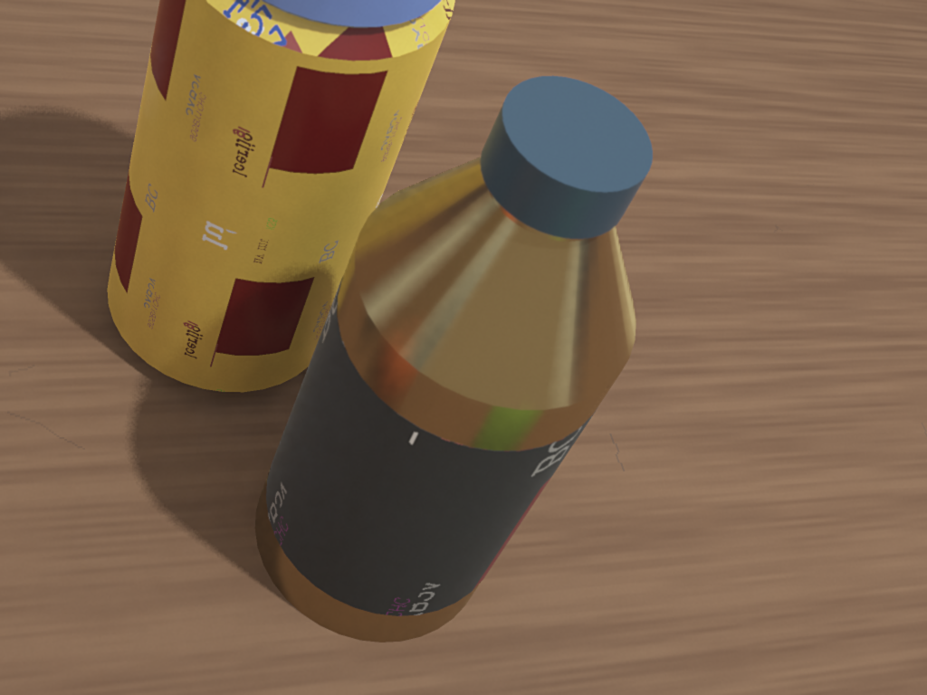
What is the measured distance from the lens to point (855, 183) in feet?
1.752

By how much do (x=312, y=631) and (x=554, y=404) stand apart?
0.109m

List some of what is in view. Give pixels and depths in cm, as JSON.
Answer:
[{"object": "bottle", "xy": [456, 367], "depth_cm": 27.3}]

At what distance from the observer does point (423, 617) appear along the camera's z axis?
1.145ft

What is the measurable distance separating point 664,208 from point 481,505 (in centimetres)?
21.3

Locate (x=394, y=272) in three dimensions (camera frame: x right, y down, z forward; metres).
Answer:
(-0.014, -0.015, 0.278)

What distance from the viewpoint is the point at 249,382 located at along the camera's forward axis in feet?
1.241

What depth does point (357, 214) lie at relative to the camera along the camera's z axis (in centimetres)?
34.0

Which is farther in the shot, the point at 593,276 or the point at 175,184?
the point at 175,184

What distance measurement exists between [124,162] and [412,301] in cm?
18.4

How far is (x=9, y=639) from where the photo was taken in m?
0.326

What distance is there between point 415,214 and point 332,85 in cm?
3.7

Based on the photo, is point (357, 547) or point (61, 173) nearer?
point (357, 547)

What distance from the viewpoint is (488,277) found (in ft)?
0.879

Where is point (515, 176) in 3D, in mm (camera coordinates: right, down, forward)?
(9, -31, 256)

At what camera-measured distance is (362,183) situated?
0.330 m

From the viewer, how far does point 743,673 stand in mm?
384

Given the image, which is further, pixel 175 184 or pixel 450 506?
pixel 175 184
